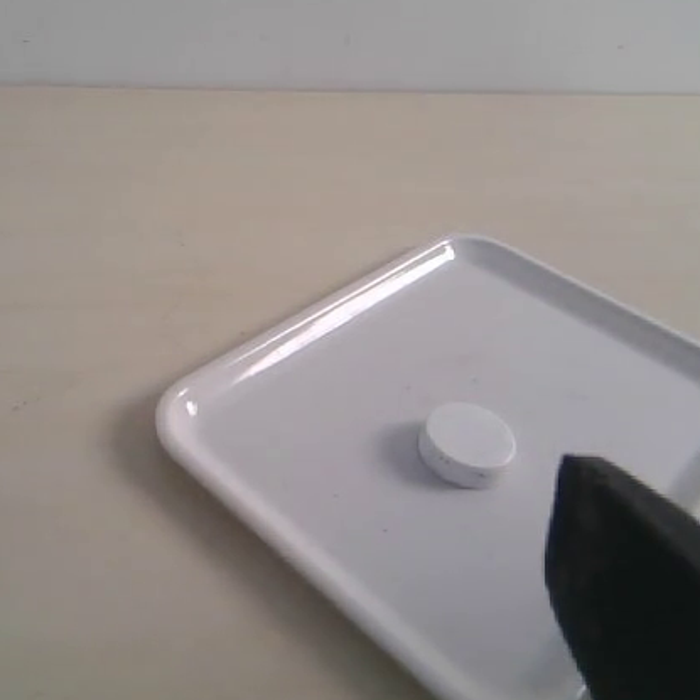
Right now, the white tray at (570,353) is 0.357 m from the gripper tips.
Along where the gripper points, the separation between its tips and the bottle cap is 0.211 m.
